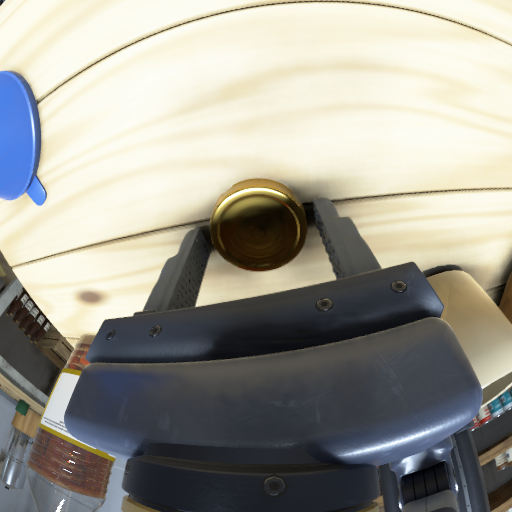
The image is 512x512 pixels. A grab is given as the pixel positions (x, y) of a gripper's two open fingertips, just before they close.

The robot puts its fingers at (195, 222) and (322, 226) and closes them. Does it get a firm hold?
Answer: No

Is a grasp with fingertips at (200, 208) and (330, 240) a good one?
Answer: No

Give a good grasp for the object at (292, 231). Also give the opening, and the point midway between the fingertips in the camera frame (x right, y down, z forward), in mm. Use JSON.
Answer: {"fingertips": [[256, 274], [262, 159]], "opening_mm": 83, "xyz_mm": [2, -20, 154]}

